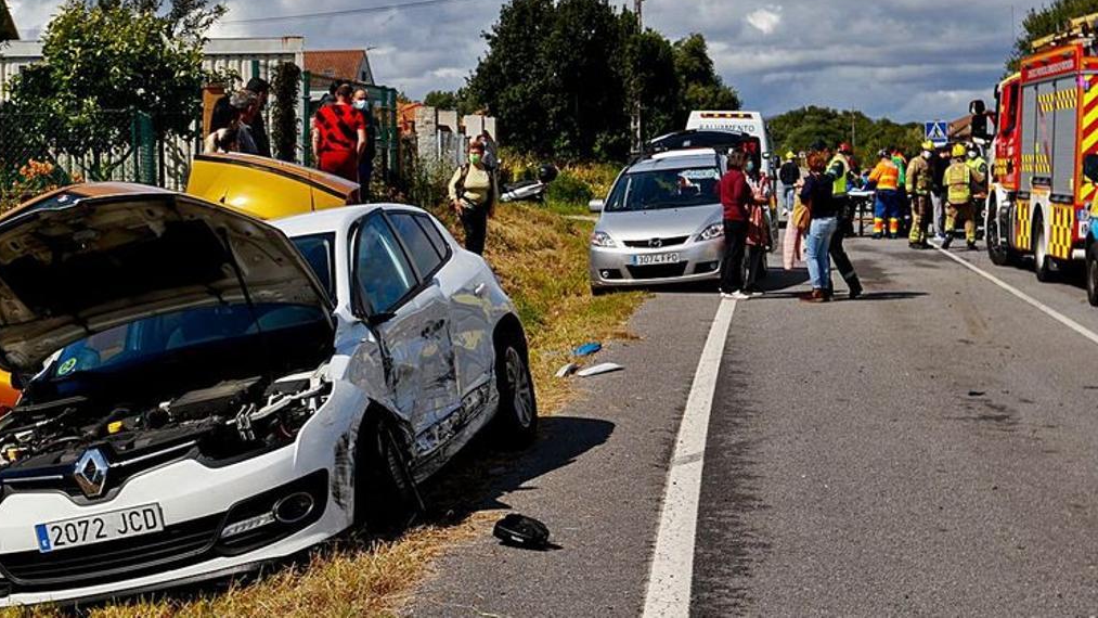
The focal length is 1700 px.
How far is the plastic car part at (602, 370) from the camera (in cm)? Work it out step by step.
Edges: (575, 374), (622, 365)
Physical span ≈ 36.1 cm
Span in pixels = √((622 - 575)² + (374 - 365)²) = 48 px
Depth = focal length · physical span / span in pixels = 1700 · 36.1 / 48 = 1278.5 cm
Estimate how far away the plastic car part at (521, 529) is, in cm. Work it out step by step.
Edges: (493, 526), (550, 537)
Physical span ≈ 25.0 cm
Span in pixels = √((550 - 493)² + (537 - 526)²) = 58 px
Depth = focal length · physical span / span in pixels = 1700 · 25.0 / 58 = 732.8 cm
